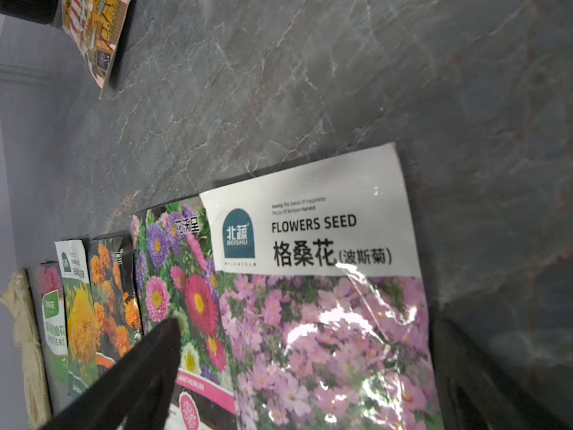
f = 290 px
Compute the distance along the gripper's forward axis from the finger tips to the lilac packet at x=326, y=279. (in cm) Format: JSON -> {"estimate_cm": 2.6}
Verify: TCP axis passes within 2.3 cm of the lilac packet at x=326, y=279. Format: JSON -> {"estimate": true}
